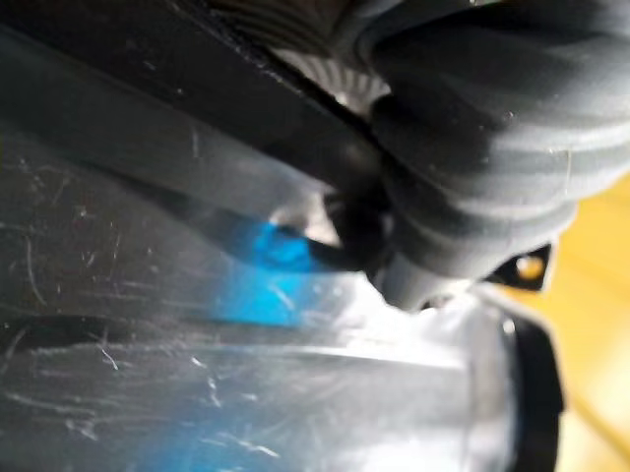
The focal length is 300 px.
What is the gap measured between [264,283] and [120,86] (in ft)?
0.23

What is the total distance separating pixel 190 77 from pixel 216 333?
3.18 inches

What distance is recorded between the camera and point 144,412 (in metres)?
0.10

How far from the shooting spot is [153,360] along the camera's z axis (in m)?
0.10

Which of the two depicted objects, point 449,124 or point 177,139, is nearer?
point 449,124

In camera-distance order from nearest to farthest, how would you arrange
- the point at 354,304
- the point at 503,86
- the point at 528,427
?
the point at 503,86, the point at 354,304, the point at 528,427

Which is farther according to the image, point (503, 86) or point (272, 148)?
point (272, 148)

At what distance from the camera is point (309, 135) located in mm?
93

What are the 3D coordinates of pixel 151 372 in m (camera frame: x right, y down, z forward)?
(-0.057, 0.041, 0.098)

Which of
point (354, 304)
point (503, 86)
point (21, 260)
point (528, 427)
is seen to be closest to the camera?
point (503, 86)

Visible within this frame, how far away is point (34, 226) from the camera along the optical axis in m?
0.08

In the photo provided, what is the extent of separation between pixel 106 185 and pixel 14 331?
4.7 centimetres

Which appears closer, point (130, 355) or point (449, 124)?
point (449, 124)

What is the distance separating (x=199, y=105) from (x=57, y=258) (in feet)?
0.19

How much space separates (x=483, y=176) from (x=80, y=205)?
0.337 feet

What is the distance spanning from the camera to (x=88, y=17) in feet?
0.22

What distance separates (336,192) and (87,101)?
74 mm

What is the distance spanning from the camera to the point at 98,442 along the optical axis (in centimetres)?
9.5

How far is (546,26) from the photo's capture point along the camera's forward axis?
0.05 m

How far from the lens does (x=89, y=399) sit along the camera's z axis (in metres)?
0.09

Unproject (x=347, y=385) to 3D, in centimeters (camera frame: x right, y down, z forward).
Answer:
(1.0, 5.9, 12.5)

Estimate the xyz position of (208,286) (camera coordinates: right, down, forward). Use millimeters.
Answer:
(-40, 14, 102)

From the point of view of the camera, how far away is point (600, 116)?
5.2 cm
